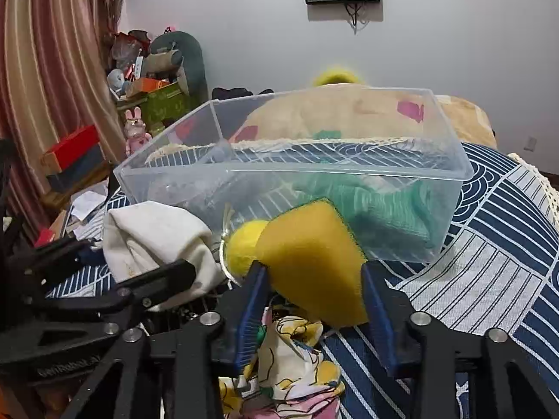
- is the spongy yellow block at (316, 259) over 25 millimeters wide
a. Yes
b. No
- a. Yes
- What's the distance to the spongy yellow block at (316, 259) from the camera position?
a. 26 millimeters
b. 195 millimeters
c. 100 millimeters
d. 51 millimeters
- c. 100 millimeters
- Find the distance between the patterned blue bedspread at (514, 246) and the camera.
a. 244 millimeters
b. 46 millimeters
c. 140 millimeters
d. 80 millimeters
- c. 140 millimeters
